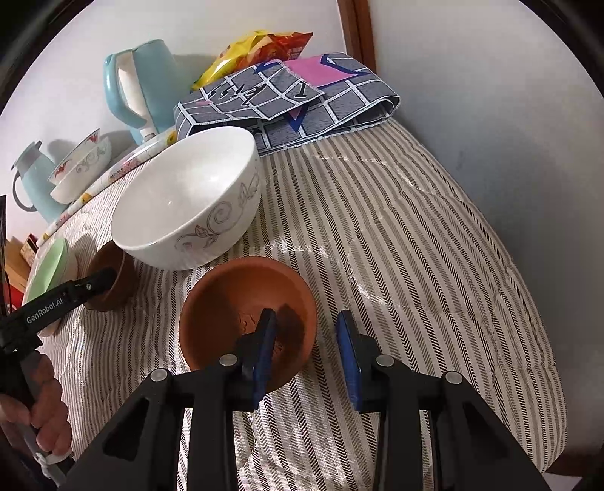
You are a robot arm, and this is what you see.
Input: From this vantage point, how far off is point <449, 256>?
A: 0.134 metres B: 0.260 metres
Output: A
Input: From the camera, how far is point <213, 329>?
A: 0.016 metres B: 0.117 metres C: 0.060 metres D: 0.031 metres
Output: B
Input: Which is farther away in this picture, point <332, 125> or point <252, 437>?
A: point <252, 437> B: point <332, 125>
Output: B
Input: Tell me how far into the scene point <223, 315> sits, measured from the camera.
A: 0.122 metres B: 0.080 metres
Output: A
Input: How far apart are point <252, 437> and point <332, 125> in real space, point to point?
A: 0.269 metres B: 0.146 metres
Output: A
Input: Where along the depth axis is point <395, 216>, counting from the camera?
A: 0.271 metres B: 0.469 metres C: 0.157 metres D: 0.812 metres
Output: C
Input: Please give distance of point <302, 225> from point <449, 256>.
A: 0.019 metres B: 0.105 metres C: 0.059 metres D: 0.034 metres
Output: B
